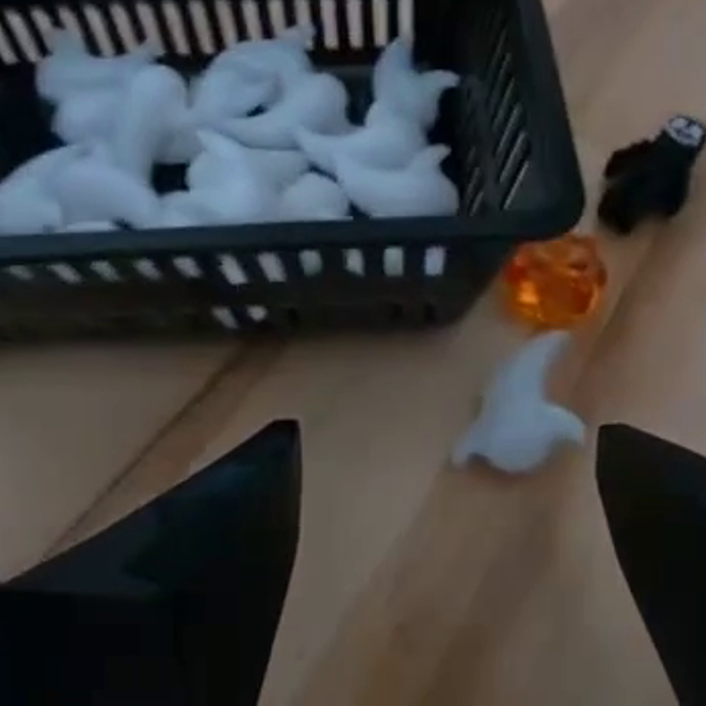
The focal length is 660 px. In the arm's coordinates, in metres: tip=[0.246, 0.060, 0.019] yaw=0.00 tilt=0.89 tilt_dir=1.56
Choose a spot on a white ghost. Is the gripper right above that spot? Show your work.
White ghost: at (523, 415)
Going straight down, the gripper lands at: (456, 507)
Offset right in the picture: about 0.014 m
Offset up in the picture: about 0.017 m
Picture right, in the arm's axes = (cos(yaw), sin(yaw)) = (cos(0.00), sin(0.00)) = (1.000, 0.000)
Picture up, in the arm's axes = (-sin(yaw), cos(yaw)) = (0.000, 1.000)
Move = offset right * picture right + offset up * picture up = 0.014 * (1.000, 0.000) + 0.017 * (0.000, 1.000) = (0.014, 0.017) m
New position = tip + move = (0.246, 0.060) + (0.014, 0.017) = (0.260, 0.077) m
Length of the move = sqrt(0.014^2 + 0.017^2) = 0.022 m
Lined up (within 0.02 m)? 0.022 >= 0.02, so no
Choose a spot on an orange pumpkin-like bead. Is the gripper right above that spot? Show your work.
Orange pumpkin-like bead: at (549, 284)
Going straight down, the gripper lands at: (456, 507)
Offset right in the picture: about 0.022 m
Offset up in the picture: about 0.048 m
Picture right, in the arm's axes = (cos(yaw), sin(yaw)) = (cos(0.00), sin(0.00)) = (1.000, 0.000)
Picture up, in the arm's axes = (-sin(yaw), cos(yaw)) = (0.000, 1.000)
Move = offset right * picture right + offset up * picture up = 0.022 * (1.000, 0.000) + 0.048 * (0.000, 1.000) = (0.022, 0.048) m
New position = tip + move = (0.246, 0.060) + (0.022, 0.048) = (0.268, 0.108) m
Length of the move = sqrt(0.022^2 + 0.048^2) = 0.053 m
Lined up (within 0.02 m)? 0.053 >= 0.02, so no
